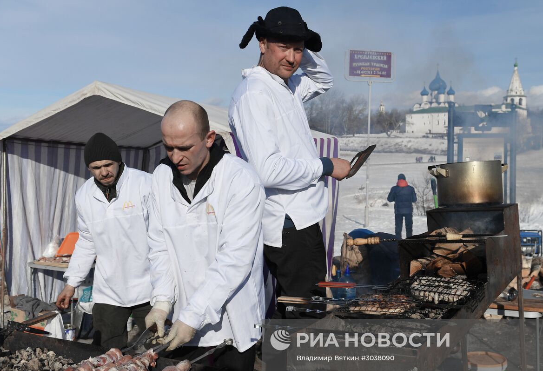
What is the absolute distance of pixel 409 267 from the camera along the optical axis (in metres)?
3.27

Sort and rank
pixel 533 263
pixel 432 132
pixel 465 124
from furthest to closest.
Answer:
pixel 432 132 → pixel 465 124 → pixel 533 263

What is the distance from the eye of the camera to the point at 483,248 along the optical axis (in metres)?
3.04

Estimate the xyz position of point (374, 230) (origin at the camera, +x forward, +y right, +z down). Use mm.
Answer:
(15086, 3113, 1367)

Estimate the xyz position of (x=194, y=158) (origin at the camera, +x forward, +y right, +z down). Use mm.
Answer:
(2381, -369, -127)

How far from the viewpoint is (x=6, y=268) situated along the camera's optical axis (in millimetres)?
6062

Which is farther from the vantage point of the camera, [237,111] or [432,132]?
[432,132]

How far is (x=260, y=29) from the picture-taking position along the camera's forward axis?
9.62ft

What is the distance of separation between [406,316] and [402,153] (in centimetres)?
4209

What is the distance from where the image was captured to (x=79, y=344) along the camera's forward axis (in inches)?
102

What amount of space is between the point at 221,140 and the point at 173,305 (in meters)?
3.25

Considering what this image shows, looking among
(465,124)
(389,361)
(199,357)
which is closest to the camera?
(389,361)

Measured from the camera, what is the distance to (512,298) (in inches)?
193

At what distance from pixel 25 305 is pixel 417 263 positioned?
186 inches

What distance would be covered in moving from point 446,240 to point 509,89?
6061 cm

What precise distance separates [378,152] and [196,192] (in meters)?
42.3

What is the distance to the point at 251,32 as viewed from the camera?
3055 millimetres

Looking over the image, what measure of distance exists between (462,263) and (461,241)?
1.28 feet

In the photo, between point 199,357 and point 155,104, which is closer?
point 199,357

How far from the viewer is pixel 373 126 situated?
5944 cm

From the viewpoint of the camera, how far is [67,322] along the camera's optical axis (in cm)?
640

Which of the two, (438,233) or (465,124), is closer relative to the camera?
(438,233)

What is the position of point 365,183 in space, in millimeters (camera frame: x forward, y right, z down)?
(28030, 5249, -125)
